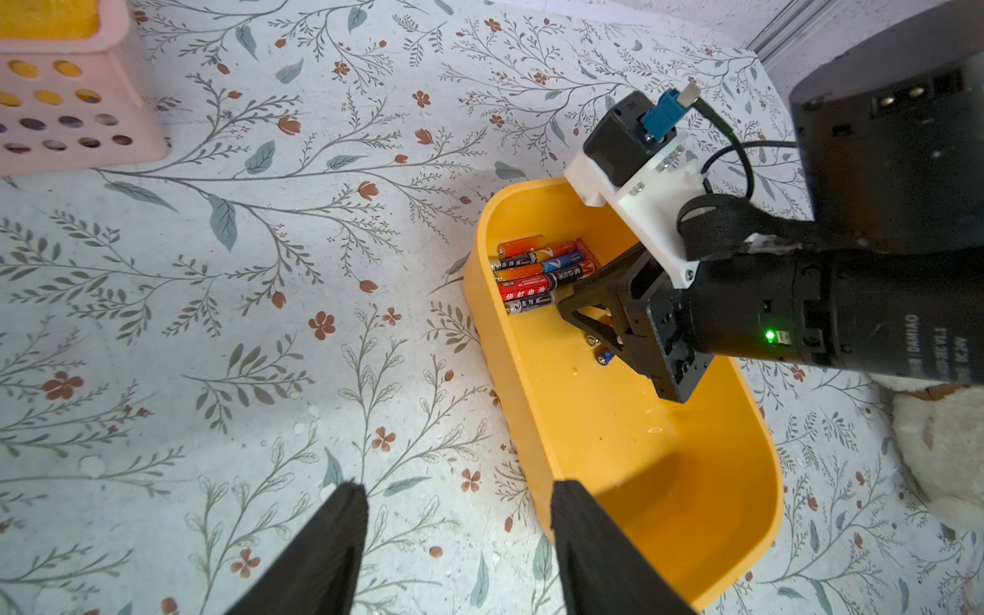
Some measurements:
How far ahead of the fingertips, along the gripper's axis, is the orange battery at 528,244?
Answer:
0.215 metres.
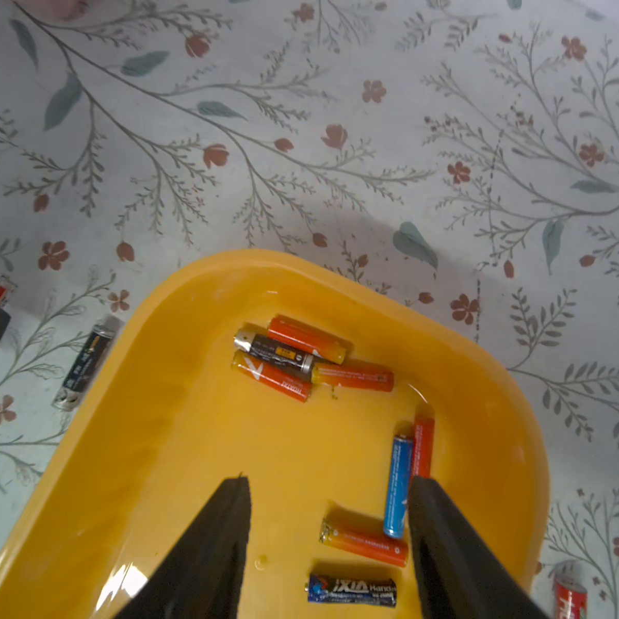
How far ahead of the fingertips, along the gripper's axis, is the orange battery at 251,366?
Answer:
0.084 metres.
